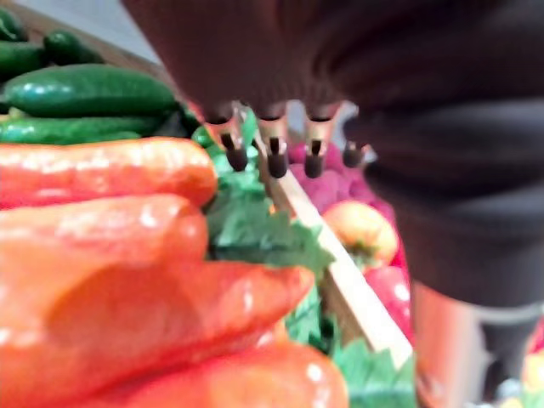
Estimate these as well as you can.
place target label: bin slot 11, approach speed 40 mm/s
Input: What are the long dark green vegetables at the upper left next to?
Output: They're next to the big orange carrot-like vegetables, just behind them.
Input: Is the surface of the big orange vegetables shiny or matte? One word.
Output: Shiny
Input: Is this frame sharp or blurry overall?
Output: The frame is fairly blurry, with soft edges and little fine detail.
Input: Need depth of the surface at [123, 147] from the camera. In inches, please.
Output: 4.2 inches
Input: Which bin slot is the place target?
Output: Bin slot 11
